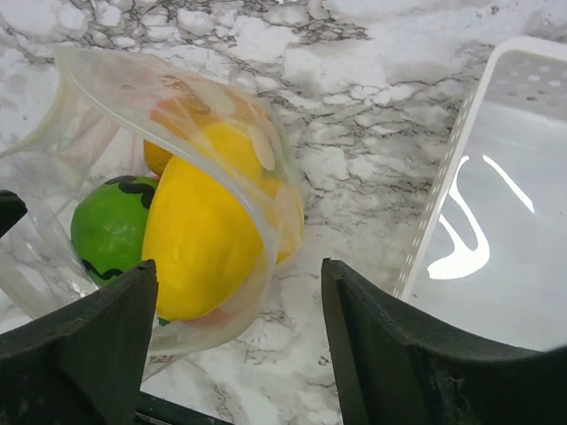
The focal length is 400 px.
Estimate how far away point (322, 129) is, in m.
0.36
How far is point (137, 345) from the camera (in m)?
0.12
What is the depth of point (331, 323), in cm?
13.4
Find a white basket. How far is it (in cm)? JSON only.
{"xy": [503, 283], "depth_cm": 33.0}
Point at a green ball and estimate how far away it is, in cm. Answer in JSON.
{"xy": [109, 219], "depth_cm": 23.7}
